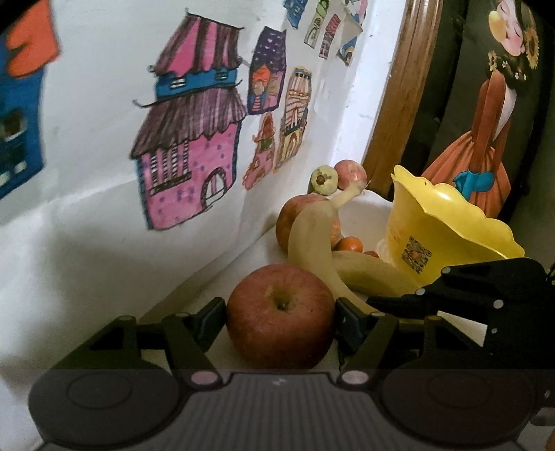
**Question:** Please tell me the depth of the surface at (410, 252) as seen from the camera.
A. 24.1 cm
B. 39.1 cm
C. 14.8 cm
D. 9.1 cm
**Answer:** A.

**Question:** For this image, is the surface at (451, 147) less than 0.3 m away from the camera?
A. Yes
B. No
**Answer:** B.

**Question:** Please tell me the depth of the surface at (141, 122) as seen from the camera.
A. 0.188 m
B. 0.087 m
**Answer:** B.

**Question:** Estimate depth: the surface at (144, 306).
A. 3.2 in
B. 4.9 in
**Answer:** B.

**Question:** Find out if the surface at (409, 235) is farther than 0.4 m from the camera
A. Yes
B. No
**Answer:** B.

